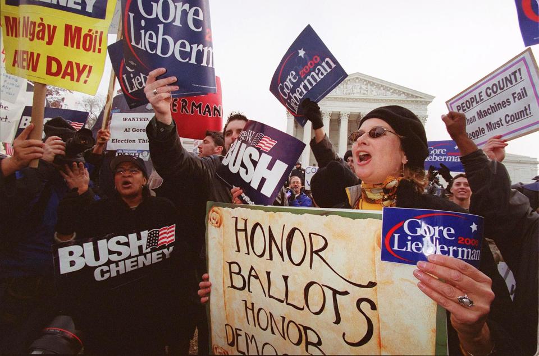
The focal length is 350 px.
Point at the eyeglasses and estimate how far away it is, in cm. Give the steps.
Pixel: (371, 133)
Edge pixels: (348, 136), (403, 136)
Size in pixels = 403 − 348 = 55 px
Physical size ≈ 18.2 cm
Depth = focal length × physical size ÷ size in pixels = 350 × 18.2 ÷ 55 = 115.8 cm
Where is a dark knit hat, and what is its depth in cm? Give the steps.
Pixel: (405, 130)
Edge pixels: (383, 106), (426, 156)
Size in pixels = √((426 − 383)² + (156 − 106)²) = 66 px
Physical size ≈ 21.9 cm
Depth = focal length × physical size ÷ size in pixels = 350 × 21.9 ÷ 66 = 116.1 cm
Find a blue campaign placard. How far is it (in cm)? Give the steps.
Pixel: (430, 235)
Edge pixels: (382, 233), (482, 237)
Size in pixels = √((482 − 382)² + (237 − 233)²) = 100 px
Physical size ≈ 21.9 cm
Depth = focal length × physical size ÷ size in pixels = 350 × 21.9 ÷ 100 = 76.6 cm
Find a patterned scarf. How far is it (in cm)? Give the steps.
Pixel: (381, 192)
Edge pixels: (361, 197), (403, 178)
Size in pixels = √((403 − 361)² + (197 − 178)²) = 46 px
Physical size ≈ 14.8 cm
Depth = focal length × physical size ÷ size in pixels = 350 × 14.8 ÷ 46 = 112.6 cm
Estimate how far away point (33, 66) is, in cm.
131.3
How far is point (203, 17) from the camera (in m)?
1.435
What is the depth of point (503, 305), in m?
0.911
